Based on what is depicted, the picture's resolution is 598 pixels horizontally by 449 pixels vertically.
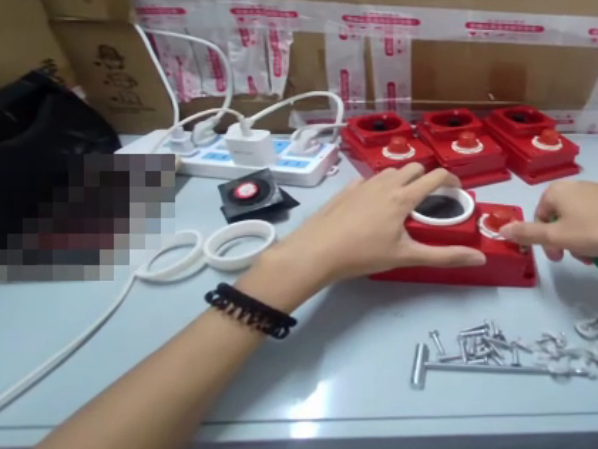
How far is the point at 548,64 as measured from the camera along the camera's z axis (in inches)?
16.30

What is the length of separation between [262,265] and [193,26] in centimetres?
38.3

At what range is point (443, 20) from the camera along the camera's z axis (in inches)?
15.50

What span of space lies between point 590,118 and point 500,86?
0.451ft

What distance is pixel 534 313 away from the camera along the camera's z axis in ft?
1.071

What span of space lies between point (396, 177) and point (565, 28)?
0.924ft

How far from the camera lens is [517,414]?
288 mm

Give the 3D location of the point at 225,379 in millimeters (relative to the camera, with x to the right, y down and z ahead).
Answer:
(-32, 101, 311)

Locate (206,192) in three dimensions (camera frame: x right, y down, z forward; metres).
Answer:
(-0.094, -0.047, 0.539)

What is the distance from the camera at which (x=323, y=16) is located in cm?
43.8

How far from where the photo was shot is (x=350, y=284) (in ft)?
1.265

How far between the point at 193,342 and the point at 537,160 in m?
0.338

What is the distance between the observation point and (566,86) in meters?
0.441

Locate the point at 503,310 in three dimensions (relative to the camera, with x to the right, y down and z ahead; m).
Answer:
(0.143, 0.084, 0.335)

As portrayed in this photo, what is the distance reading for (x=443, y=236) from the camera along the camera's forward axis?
1.060ft

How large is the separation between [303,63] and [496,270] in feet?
1.178

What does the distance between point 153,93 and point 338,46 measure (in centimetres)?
24.5

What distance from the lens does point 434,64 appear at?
0.448 m
